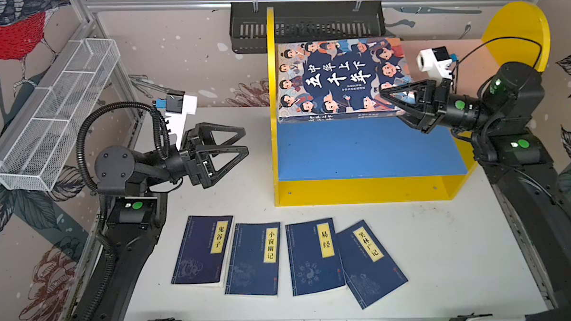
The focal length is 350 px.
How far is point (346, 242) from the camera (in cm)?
90.4
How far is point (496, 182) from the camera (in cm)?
52.5
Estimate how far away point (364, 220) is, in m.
0.948
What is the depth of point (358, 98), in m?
0.602
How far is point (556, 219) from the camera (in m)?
0.458
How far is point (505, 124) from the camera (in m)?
0.525
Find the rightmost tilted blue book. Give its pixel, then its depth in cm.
(367, 267), 85.8 cm
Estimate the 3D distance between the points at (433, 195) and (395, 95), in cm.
52.0
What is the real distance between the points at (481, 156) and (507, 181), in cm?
5.1
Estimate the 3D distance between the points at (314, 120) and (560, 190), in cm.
36.7
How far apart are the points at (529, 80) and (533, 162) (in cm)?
11.8
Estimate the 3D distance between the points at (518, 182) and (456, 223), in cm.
51.1
